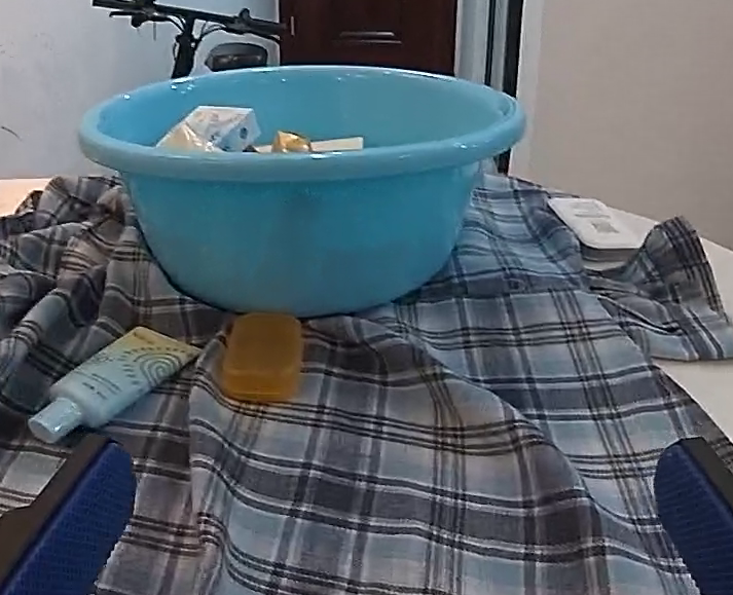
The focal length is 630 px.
Of pixel (425, 36) and the shirt at (427, 542), the lower depth value goes to the shirt at (427, 542).
Relative to the camera, pixel (642, 327) sits at a depth of 37cm.
Along the camera's viewing axis, pixel (209, 120) is 44cm out.
